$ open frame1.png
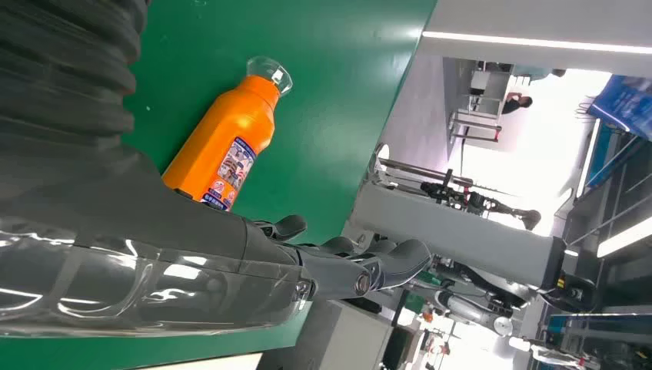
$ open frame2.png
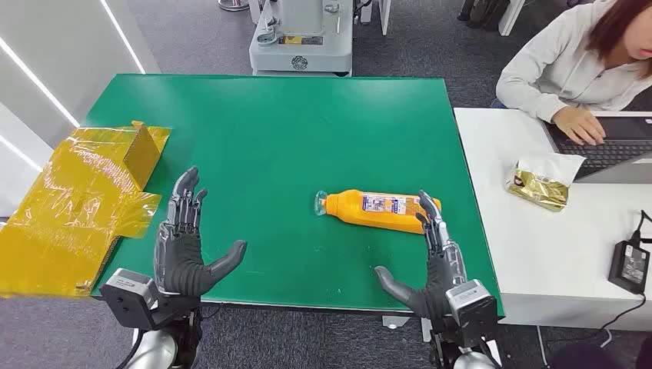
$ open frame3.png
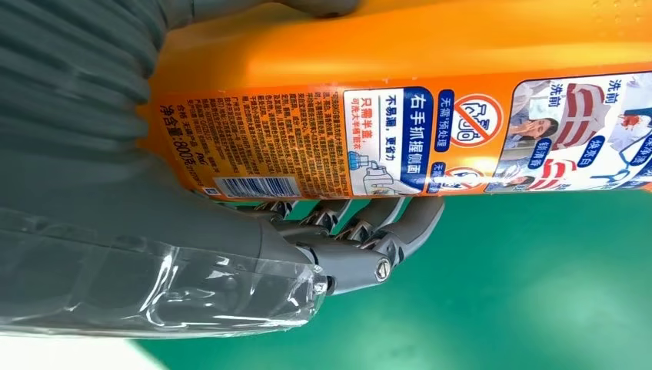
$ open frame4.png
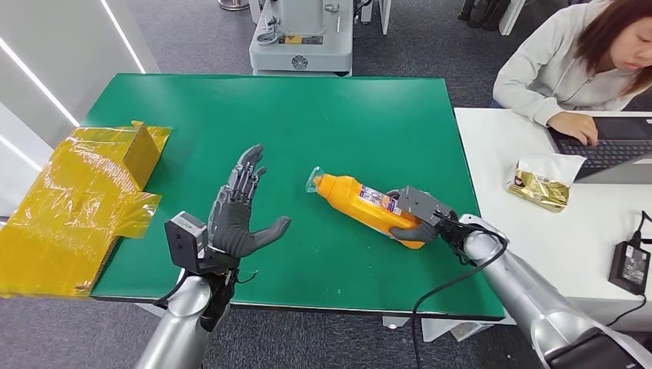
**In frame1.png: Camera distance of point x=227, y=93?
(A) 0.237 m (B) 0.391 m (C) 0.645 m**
B

